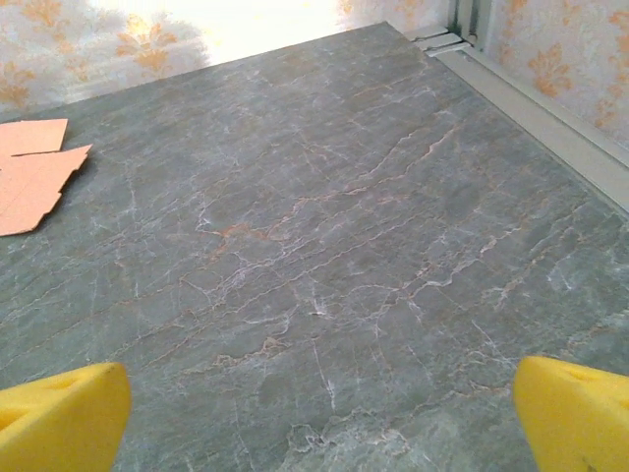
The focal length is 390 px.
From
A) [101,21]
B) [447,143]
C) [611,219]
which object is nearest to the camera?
[611,219]

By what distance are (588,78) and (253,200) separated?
0.288 meters

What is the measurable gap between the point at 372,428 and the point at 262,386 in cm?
5.0

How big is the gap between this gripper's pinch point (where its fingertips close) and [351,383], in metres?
0.077

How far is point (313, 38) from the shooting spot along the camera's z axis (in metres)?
0.425

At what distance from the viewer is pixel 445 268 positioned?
0.196 m

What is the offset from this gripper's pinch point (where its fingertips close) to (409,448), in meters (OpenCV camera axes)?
(0.034, 0.046, 0.051)

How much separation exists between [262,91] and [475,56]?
21.3 cm

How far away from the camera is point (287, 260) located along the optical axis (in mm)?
215

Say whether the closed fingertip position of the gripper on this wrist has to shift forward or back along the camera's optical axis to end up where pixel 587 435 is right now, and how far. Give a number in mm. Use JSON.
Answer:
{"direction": "back", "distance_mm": 23}

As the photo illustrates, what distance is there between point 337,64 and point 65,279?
29.5cm

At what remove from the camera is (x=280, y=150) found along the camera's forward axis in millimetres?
288

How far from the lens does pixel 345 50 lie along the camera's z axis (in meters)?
0.392

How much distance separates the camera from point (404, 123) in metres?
0.289

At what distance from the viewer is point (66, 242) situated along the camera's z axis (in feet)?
0.827

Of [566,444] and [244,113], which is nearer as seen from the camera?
[566,444]

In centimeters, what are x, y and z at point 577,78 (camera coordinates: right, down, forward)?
(21.7, -13.0, 31.9)

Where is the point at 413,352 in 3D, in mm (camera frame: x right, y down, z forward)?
(42, 53, 169)

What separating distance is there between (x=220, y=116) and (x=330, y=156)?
0.122m

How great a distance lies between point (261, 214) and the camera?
0.798 feet

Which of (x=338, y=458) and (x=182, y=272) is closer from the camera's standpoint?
(x=338, y=458)

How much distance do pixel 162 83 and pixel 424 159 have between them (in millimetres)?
298

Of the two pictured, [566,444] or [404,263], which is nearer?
[566,444]

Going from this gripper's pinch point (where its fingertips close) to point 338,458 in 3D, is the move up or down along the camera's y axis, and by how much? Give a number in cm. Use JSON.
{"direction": "down", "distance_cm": 5.1}

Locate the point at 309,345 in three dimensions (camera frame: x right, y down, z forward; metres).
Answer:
(-0.004, 0.052, 0.178)

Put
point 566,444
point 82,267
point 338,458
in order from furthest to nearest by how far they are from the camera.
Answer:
point 82,267
point 338,458
point 566,444

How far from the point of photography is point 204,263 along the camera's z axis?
222mm
